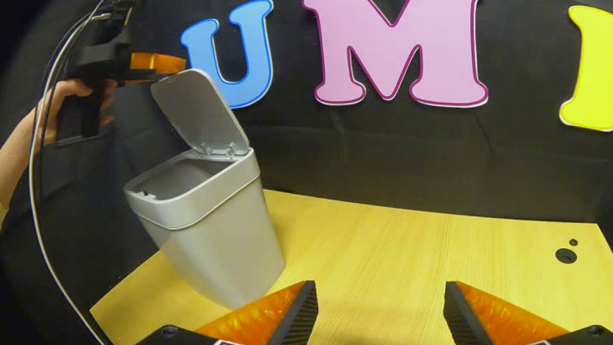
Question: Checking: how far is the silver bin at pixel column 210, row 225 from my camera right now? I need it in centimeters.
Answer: 37.8 centimeters.

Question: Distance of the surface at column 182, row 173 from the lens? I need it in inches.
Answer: 21.2 inches.

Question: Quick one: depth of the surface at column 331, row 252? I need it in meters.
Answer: 0.585 meters.

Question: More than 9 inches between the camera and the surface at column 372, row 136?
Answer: Yes.

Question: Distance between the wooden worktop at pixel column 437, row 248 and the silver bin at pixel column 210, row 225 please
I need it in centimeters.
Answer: 45.4 centimeters.

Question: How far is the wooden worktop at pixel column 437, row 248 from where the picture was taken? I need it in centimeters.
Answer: 50.6 centimeters.

